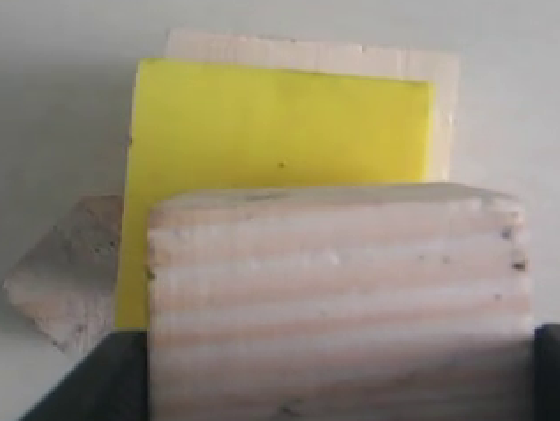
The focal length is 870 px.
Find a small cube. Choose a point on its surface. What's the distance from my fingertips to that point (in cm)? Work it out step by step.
Where the fingertips would meet: pixel (342, 396), depth: about 12.0 cm
Small cube: pixel (382, 296), depth: about 10.7 cm
Ahead = object depth - fingertip depth = 10.7 - 12.0 = -1.3 cm
Right of the fingertips: about 0.5 cm
Down from the fingertips: about -1.6 cm
Distance = sqrt(ahead^2 + right^2 + down^2) = sqrt((-1.3)^2 + 0.5^2 + (-1.6)^2) = 2.1 cm
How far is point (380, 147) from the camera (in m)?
0.17
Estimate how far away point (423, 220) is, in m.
0.11
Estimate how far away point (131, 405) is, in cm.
10.3
